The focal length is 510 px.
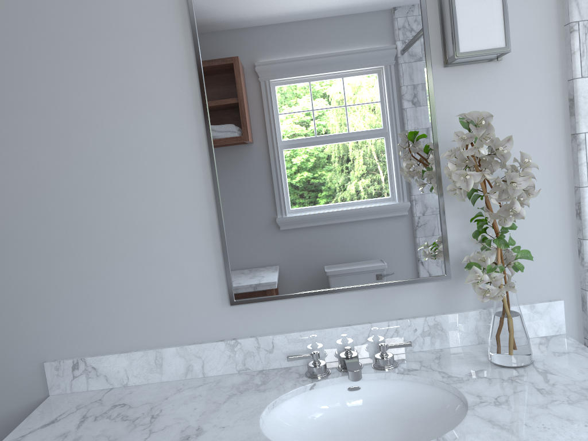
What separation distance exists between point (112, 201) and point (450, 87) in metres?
1.10

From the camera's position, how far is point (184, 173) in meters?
1.57

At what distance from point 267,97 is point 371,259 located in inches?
23.2

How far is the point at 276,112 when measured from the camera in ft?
5.01

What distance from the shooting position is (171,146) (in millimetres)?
1564

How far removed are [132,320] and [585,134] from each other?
1504mm

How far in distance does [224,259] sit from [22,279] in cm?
65

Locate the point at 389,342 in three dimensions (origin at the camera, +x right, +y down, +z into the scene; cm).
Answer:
(30, 39, 161)

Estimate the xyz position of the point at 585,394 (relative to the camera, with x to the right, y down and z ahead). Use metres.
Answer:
(0.71, 0.42, 1.23)

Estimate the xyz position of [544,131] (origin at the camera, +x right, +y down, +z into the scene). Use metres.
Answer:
(0.77, -0.27, 1.56)

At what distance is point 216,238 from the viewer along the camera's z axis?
1.59m

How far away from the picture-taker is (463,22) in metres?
1.44

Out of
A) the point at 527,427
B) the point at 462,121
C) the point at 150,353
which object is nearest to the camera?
the point at 527,427

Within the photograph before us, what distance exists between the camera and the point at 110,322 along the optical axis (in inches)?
63.9

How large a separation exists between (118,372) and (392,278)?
36.2 inches

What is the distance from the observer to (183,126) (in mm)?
1558

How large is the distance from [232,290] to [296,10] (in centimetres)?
86

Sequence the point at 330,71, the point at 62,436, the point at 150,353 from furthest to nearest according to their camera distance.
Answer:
1. the point at 150,353
2. the point at 330,71
3. the point at 62,436

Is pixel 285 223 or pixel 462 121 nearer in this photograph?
pixel 462 121

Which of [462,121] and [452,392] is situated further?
[452,392]

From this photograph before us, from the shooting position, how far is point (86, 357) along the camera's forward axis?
162 cm

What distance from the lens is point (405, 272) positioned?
5.19 feet

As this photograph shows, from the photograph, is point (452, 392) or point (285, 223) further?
point (285, 223)
